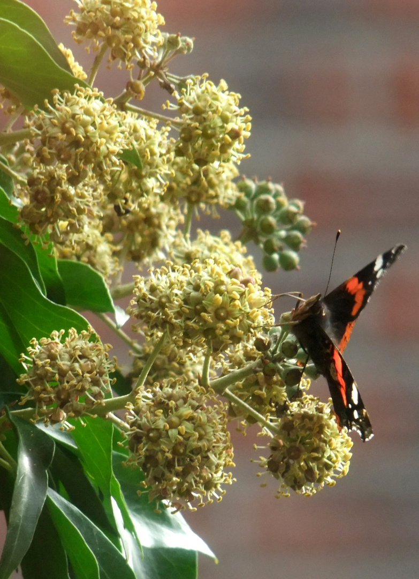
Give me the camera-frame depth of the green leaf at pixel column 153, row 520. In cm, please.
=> 26.9
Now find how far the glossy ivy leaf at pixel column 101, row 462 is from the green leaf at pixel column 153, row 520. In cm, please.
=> 3.2
